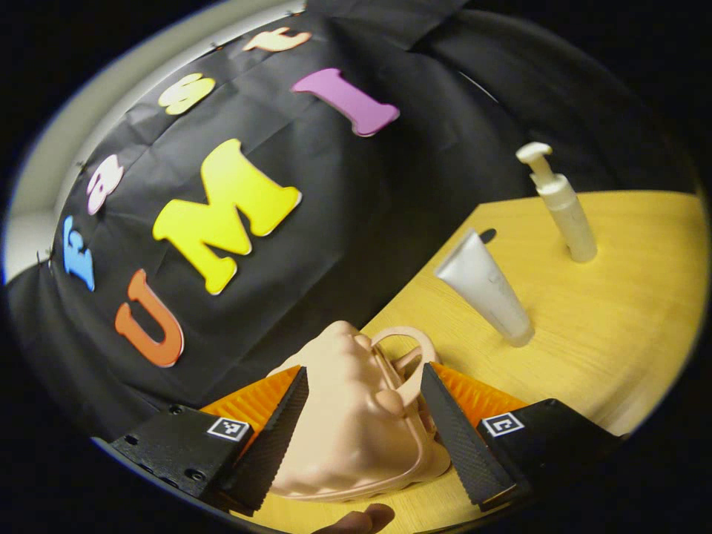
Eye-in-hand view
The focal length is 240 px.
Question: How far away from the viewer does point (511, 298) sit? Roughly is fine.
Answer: Somewhere near 7 inches.

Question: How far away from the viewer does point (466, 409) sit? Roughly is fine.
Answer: Somewhere near 3 inches.

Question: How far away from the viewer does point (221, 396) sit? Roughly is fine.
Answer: Somewhere near 22 inches.

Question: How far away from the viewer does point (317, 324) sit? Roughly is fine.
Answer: Somewhere near 22 inches.

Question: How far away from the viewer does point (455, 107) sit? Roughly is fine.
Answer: Somewhere near 19 inches.

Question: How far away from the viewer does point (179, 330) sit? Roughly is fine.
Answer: Somewhere near 20 inches.

